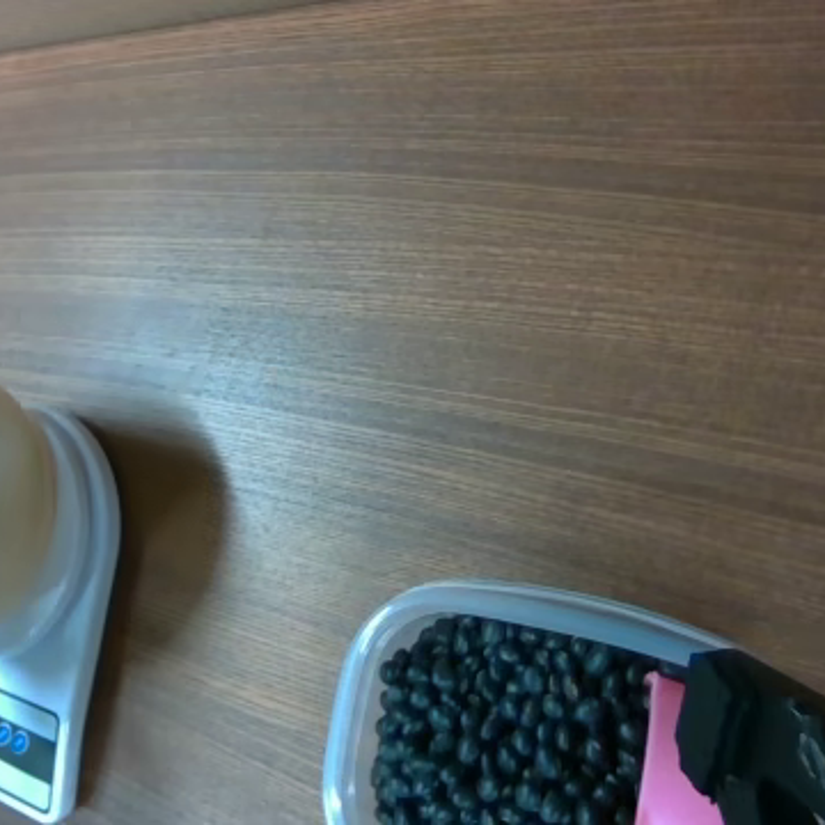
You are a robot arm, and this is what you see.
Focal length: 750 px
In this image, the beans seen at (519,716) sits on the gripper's right.
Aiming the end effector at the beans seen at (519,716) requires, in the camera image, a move down.
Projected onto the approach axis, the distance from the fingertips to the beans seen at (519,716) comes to 12.1 centimeters.
